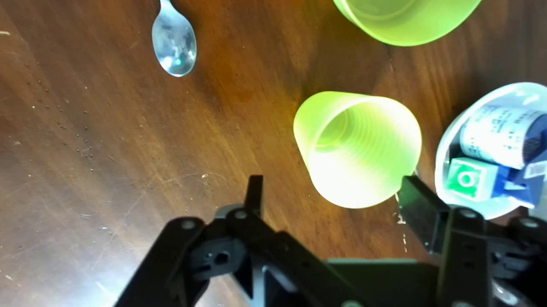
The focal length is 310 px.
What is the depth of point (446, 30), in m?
0.218
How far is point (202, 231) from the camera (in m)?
0.110
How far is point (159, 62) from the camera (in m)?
0.218
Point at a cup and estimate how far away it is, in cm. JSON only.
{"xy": [357, 134], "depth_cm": 26.2}
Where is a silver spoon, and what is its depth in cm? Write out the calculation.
Position in the image: (173, 36)
Edges: (152, 39), (195, 36)
Size in the image = √((195 − 152)² + (39 − 36)²) = 43 px
Physical size ≈ 2.9 cm
Distance = focal length × physical size / size in the image = 310 × 2.9 / 43 = 20.9 cm
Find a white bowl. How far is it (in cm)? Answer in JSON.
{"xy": [523, 94], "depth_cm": 27.2}
